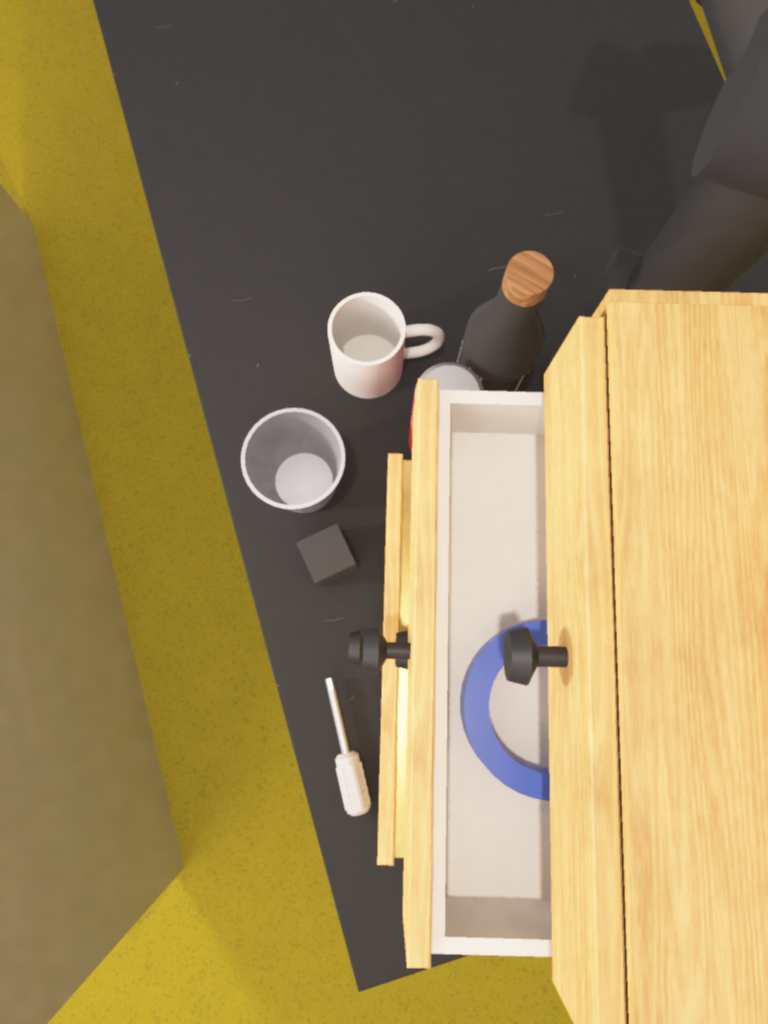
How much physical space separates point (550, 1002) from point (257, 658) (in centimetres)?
78.5

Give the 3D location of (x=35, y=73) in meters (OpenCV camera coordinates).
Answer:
(-0.762, -0.959, 1.571)

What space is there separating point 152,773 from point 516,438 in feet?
3.449

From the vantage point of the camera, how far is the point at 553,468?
38.0 cm

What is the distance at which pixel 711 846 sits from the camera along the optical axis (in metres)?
0.286

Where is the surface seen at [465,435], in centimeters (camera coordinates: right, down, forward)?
(5.6, -5.2, 49.0)

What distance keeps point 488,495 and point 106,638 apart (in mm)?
958

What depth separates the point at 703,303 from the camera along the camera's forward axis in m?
0.328

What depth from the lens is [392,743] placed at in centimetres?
54.6

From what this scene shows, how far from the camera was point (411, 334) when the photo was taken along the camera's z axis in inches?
24.38

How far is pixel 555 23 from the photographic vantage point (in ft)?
2.485

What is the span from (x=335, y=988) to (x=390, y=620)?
101.3 centimetres

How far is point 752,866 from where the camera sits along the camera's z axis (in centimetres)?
28.5

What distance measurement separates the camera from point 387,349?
68.7 cm

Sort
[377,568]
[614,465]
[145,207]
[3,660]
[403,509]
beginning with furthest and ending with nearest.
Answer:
[145,207] > [3,660] > [377,568] > [403,509] > [614,465]

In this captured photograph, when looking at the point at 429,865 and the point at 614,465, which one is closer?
the point at 614,465

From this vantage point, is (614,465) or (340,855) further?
(340,855)

